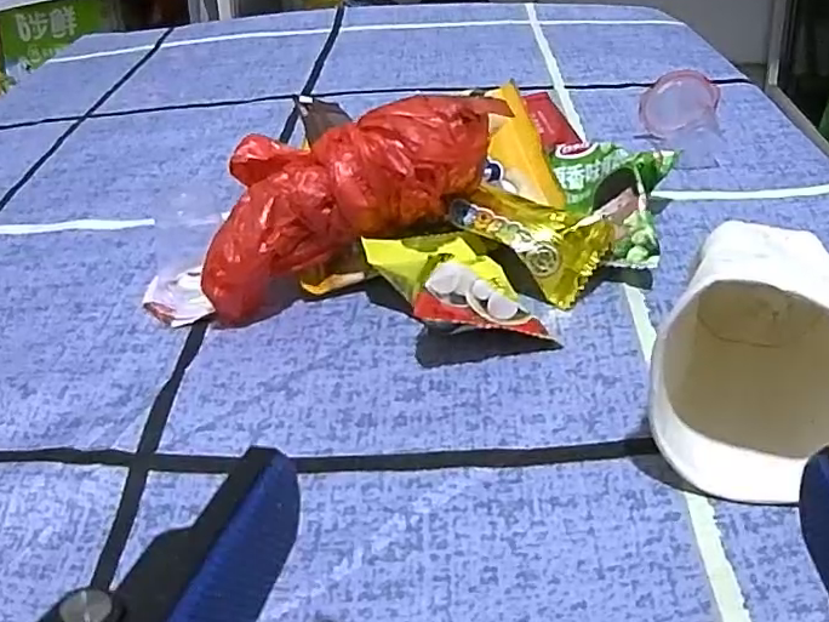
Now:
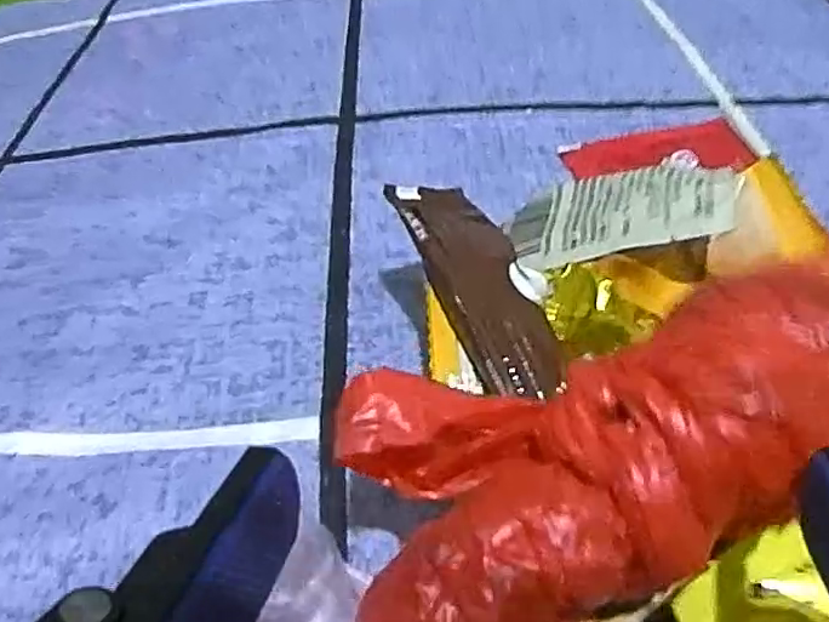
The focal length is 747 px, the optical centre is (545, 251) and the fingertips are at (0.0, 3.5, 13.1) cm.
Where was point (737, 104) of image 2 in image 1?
[566, 88]
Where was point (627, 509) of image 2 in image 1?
[332, 178]
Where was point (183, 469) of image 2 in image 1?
[167, 232]
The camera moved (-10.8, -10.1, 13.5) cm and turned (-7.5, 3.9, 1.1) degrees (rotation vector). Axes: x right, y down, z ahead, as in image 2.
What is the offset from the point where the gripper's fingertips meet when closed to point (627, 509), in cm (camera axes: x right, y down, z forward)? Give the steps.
Match in image 1: (332, 178)
Lens distortion: small
Without the rotation = (332, 178) rotated by (7.5, -3.9, -1.1) degrees = (268, 79)
Shift in y = 79 − 509 = -430 px
Pixels from centre = 79 − 251 = -172 px
Depth = (focal length × move down − pixels from centre × move ahead) ÷ shift = (747 × (-10.1) − (-172) × 13.5) ÷ (-430) = (-7544.7 − (-2322)) ÷ (-430) = -5222.7 ÷ (-430) = 12.1 cm
Right of the camera ≈ 1.4 cm
Down from the camera ≈ 4.4 cm
Offset = (right, down, depth) − fingertips = (1.4, 4.4, 12.1) − (0.0, 3.5, 13.1) = (1.4, 0.9, -1.0) cm
Would closing now pinch that exact spot? yes
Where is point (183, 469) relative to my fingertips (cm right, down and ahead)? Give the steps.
Match in image 1: (167, 232)
Lens distortion: too large to triangulate
Estimated depth ≈ 16.6 cm
Right of the camera ≈ -9.1 cm
Down from the camera ≈ 5.5 cm
Offset = (right, down, depth) − fingertips = (-9.1, 5.5, 16.6) − (0.0, 3.5, 13.1) = (-9.1, 2.0, 3.5) cm
Would closing now pinch that exact spot? no
